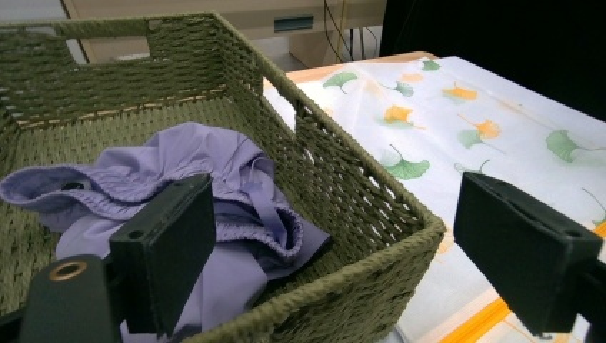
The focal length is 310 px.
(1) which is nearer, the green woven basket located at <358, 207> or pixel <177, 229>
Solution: pixel <177, 229>
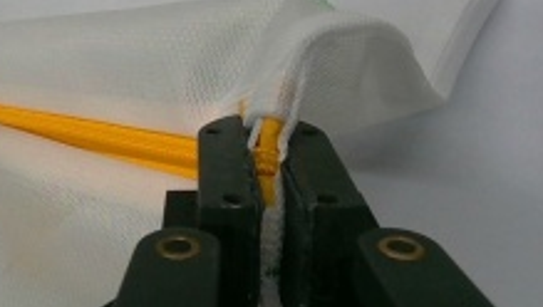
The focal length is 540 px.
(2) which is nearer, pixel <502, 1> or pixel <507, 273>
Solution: pixel <507, 273>
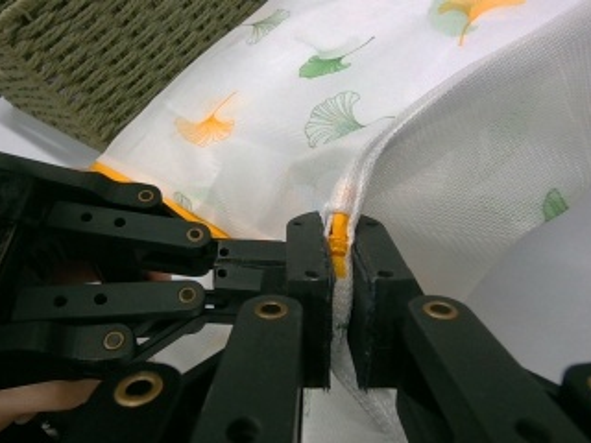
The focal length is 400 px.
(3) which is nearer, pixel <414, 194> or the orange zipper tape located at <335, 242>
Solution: orange zipper tape located at <335, 242>
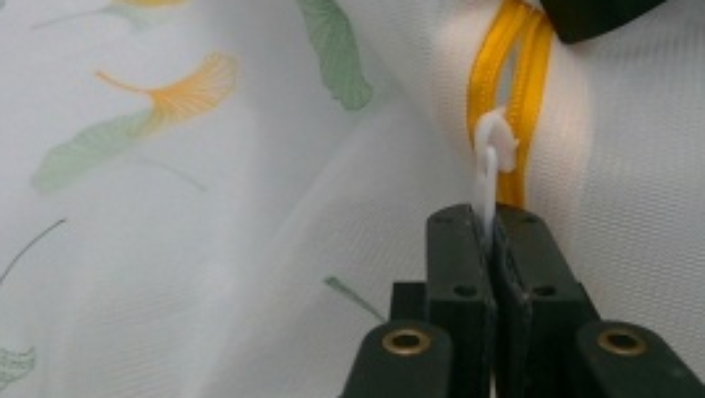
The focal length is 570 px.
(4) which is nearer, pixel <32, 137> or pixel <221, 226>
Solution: pixel <221, 226>
